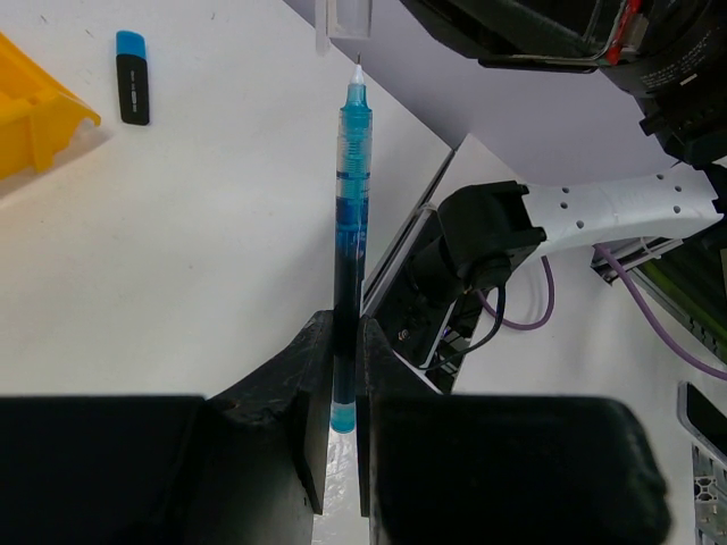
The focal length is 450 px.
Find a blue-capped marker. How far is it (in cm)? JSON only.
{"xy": [133, 76], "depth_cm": 42.1}
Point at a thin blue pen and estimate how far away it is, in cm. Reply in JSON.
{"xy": [350, 216], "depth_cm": 12.5}
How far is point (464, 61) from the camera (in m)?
0.60
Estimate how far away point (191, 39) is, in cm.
49.7
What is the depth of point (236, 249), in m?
0.41
